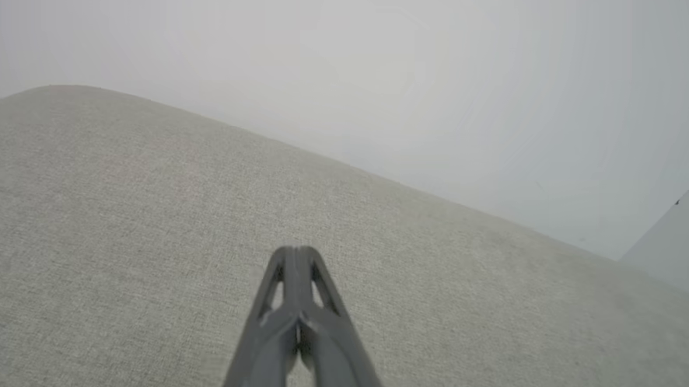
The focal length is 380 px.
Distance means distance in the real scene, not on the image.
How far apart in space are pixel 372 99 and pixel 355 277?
389 millimetres

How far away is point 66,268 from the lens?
21.3 cm

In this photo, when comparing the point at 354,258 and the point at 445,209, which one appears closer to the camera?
the point at 354,258

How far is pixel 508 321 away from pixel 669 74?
1.842 ft

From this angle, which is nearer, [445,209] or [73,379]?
[73,379]

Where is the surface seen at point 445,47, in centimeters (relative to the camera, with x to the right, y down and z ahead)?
(14.7, -21.7, 58.9)

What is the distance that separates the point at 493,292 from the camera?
0.354 m

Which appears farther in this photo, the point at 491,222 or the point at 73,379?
the point at 491,222

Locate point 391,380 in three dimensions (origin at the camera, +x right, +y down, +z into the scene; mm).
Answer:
(29, 115, 239)

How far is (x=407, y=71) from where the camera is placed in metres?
0.604

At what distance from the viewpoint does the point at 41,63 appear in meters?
0.552

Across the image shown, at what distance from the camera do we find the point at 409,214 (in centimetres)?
42.4

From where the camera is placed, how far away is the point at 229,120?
62.0cm

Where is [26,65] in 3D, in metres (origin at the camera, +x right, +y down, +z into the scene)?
(-0.508, -0.207, 0.551)

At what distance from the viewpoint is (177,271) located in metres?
0.241

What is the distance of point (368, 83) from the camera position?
23.96 inches

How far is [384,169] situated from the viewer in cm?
68.7

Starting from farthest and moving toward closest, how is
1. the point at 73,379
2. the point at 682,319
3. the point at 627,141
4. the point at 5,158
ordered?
1. the point at 627,141
2. the point at 682,319
3. the point at 5,158
4. the point at 73,379

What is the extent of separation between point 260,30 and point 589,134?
22.08 inches

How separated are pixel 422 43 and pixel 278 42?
0.214 metres

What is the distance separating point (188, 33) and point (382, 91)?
0.308m

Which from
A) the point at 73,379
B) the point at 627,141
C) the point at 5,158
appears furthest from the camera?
the point at 627,141

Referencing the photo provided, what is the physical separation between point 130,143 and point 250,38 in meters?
0.286
